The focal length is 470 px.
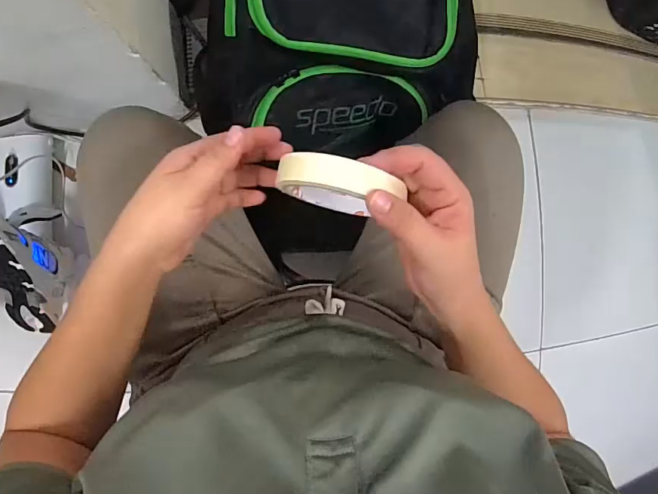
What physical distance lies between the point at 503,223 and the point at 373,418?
0.293m

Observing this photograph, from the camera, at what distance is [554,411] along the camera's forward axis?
353 millimetres

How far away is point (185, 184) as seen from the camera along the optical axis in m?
0.280

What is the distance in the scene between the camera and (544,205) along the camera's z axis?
0.825 m

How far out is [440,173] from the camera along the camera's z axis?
283mm

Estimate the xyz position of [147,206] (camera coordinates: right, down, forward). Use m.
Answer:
(-0.114, -0.027, 0.277)

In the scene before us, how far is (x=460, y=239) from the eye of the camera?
289 millimetres

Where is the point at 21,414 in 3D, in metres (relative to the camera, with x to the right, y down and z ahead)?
(-0.230, 0.130, 0.281)

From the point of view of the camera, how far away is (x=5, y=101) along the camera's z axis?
1.640 ft

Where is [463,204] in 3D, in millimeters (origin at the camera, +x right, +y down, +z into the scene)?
(88, -27, 291)

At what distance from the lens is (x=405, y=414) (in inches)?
9.73

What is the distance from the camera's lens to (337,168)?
10.95 inches

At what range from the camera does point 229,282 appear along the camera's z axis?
446 mm
